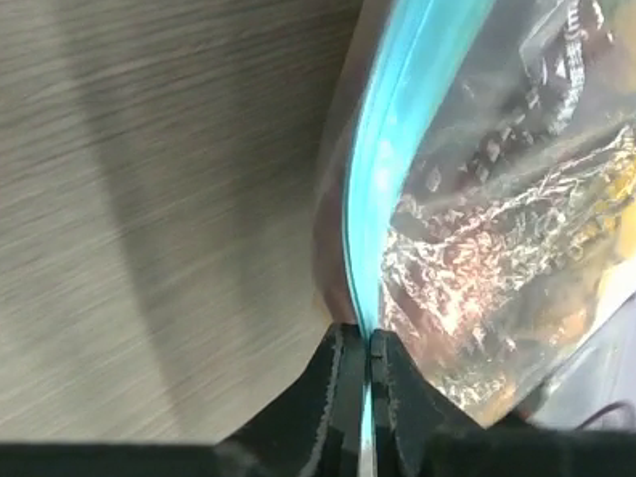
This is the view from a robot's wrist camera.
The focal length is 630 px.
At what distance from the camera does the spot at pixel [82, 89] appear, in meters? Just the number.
0.205
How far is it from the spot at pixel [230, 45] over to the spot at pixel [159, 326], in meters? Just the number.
0.112
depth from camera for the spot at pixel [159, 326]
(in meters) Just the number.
0.258
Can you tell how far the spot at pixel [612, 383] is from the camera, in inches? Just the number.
30.3
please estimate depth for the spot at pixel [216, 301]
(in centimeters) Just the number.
27.3
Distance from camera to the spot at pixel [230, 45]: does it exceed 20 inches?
nope
